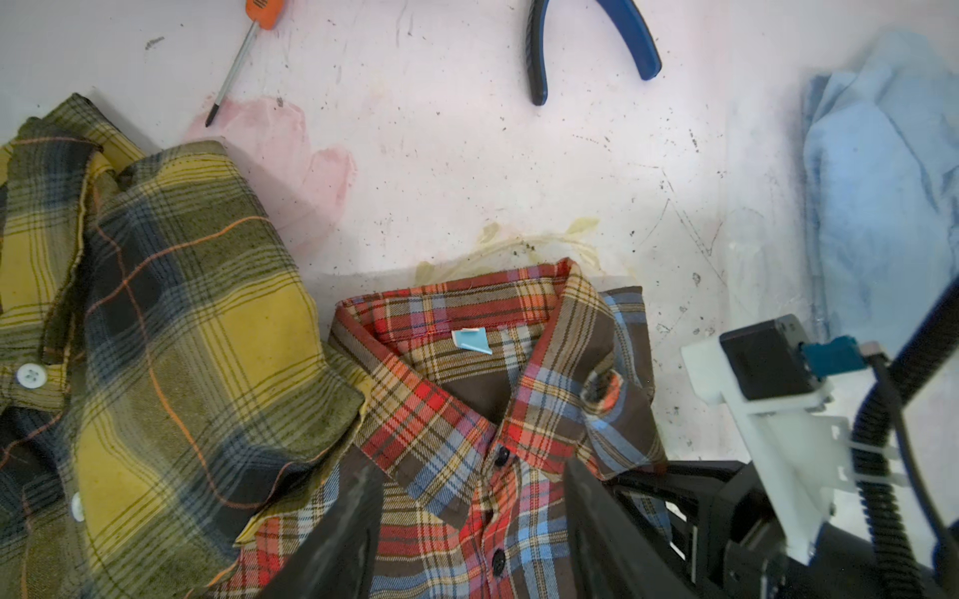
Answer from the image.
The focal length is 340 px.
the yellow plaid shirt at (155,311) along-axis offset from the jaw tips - 9 centimetres.
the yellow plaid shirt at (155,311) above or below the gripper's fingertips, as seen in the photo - Above.
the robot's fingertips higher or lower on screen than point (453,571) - Higher.
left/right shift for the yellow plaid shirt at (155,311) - 16 centimetres left.
